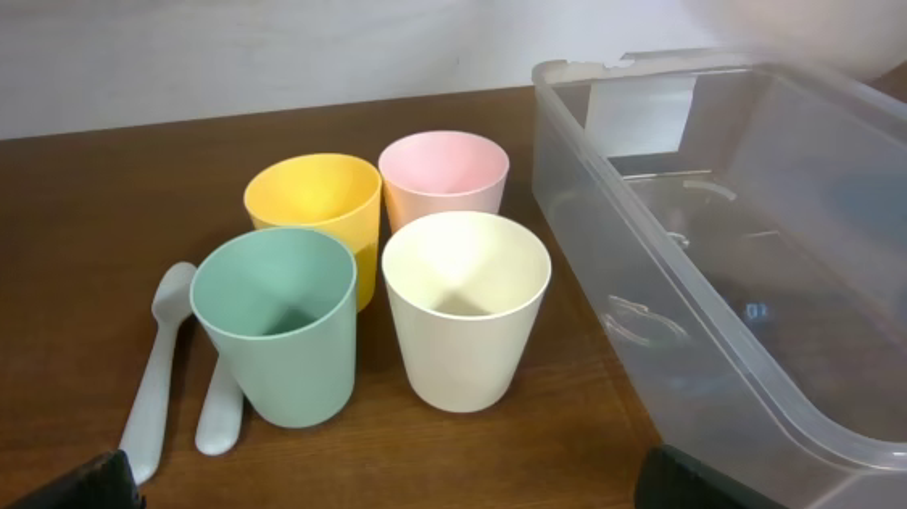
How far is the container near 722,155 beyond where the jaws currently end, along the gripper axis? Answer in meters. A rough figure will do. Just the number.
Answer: 0.35
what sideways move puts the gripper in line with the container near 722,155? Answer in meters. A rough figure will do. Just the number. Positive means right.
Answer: +0.27
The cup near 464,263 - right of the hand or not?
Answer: Yes
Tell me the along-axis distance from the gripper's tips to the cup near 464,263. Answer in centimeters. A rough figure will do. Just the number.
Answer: 18
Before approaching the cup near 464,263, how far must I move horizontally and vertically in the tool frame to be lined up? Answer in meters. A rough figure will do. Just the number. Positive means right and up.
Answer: [+0.04, -0.04]
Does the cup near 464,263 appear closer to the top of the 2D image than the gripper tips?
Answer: Yes
